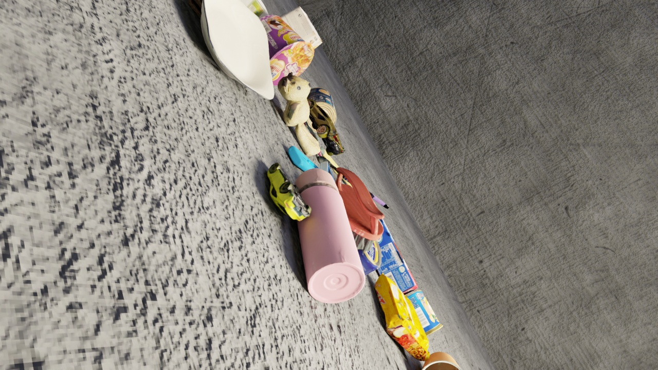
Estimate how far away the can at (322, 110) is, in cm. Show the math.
Edge pixels: (320, 87), (326, 125)
Real span across the line of sight ≈ 8.9 cm
Apparent span = √((326 − 320)² + (125 − 87)²) = 38 px
Focal length ≈ 470 px
Distance = focal length × real span / apparent span = 470 × 8.9 / 38 = 110.1 cm
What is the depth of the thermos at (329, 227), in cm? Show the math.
Edge pixels: (317, 168), (338, 303)
Real span across the line of sight ≈ 17.4 cm
Apparent span = √((338 − 317)² + (303 − 168)²) = 137 px
Distance = focal length × real span / apparent span = 470 × 17.4 / 137 = 59.7 cm
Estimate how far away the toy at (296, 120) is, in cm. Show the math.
Edge pixels: (291, 73), (305, 154)
Real span across the line of sight ≈ 15.1 cm
Apparent span = √((305 − 291)² + (154 − 73)²) = 82 px
Distance = focal length × real span / apparent span = 470 × 15.1 / 82 = 86.5 cm
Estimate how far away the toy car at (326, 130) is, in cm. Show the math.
Edge pixels: (309, 99), (339, 154)
Real span across the line of sight ≈ 12.6 cm
Apparent span = √((339 − 309)² + (154 − 99)²) = 63 px
Distance = focal length × real span / apparent span = 470 × 12.6 / 63 = 94.0 cm
